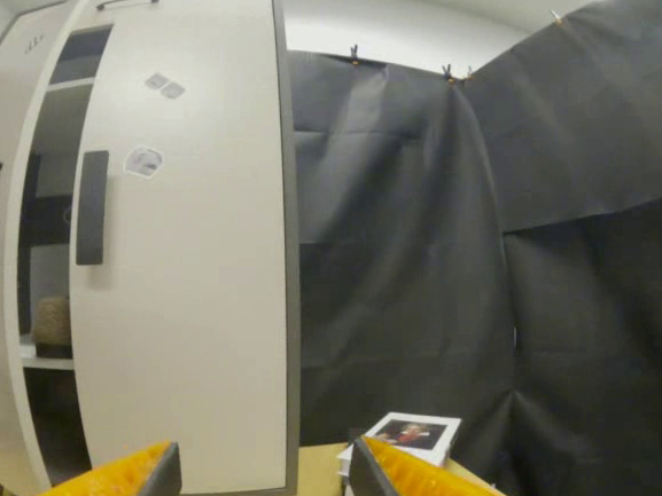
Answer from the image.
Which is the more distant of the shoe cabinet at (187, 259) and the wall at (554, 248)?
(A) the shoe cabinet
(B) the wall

B

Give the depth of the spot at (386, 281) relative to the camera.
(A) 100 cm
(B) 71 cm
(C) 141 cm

A

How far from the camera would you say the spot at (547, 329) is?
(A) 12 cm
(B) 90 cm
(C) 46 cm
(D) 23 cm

B

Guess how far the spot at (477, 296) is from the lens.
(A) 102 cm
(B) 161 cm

A

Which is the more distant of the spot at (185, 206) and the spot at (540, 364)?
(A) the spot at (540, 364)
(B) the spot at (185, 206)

A

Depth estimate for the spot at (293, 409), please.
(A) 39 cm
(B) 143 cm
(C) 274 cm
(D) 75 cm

A

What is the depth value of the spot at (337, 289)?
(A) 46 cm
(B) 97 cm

B

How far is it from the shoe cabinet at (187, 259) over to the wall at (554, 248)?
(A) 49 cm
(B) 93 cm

B

